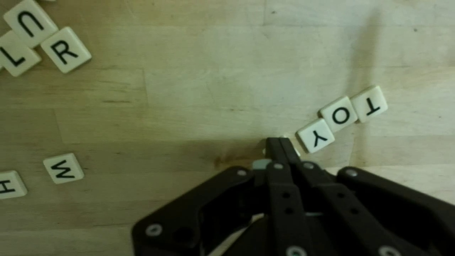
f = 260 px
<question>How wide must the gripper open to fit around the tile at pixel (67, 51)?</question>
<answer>19 mm</answer>
